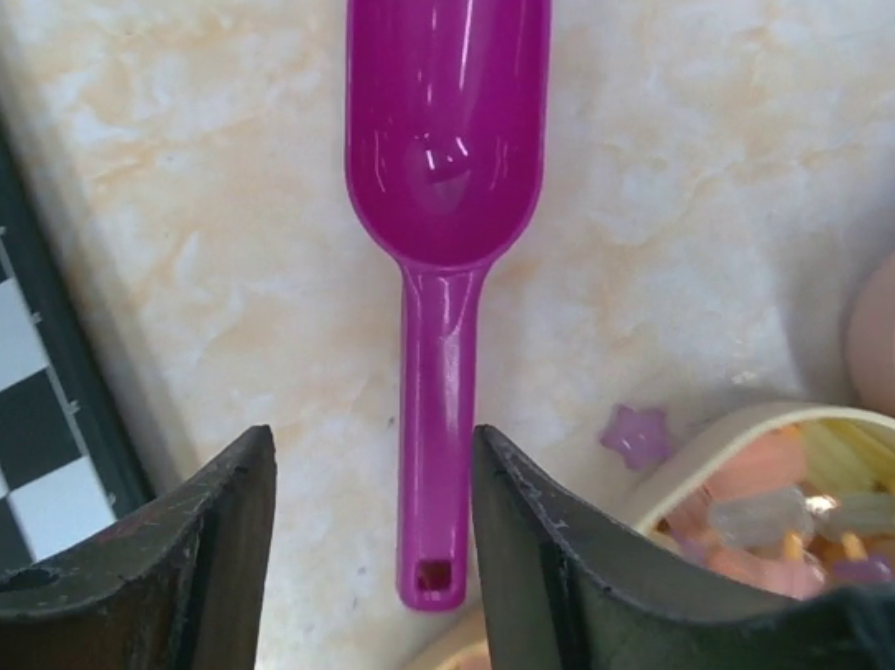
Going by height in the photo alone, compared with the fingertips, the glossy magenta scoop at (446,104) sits higher.
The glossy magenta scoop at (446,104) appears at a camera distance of 0.205 metres.
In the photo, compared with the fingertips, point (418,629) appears lower.
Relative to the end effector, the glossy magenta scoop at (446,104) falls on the right.
